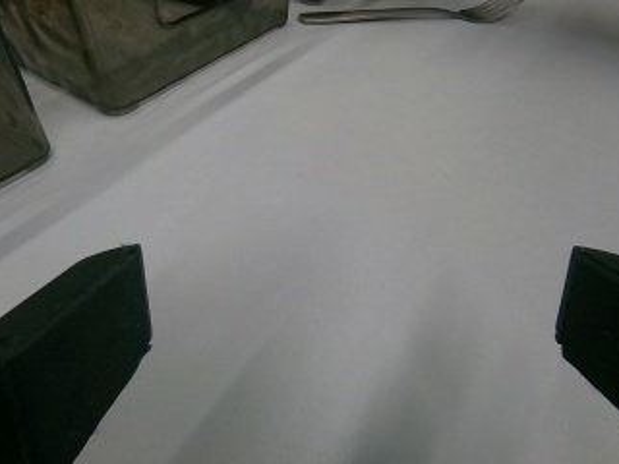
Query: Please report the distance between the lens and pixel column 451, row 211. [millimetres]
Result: Roughly 185 mm.
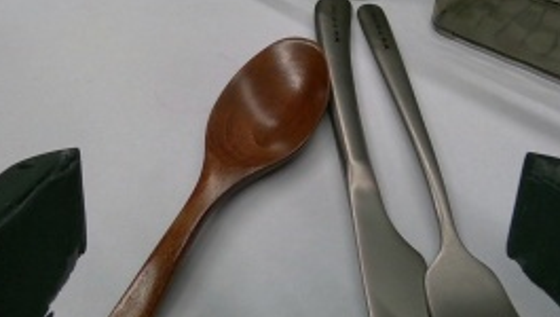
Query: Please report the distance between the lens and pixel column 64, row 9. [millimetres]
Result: Roughly 249 mm.
